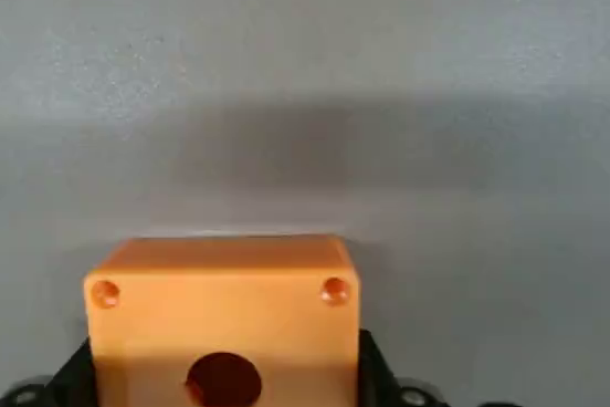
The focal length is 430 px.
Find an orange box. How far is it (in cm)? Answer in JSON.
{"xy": [223, 337], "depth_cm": 11.8}
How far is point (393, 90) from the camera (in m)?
0.138
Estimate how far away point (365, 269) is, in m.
0.150
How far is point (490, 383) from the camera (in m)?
0.158
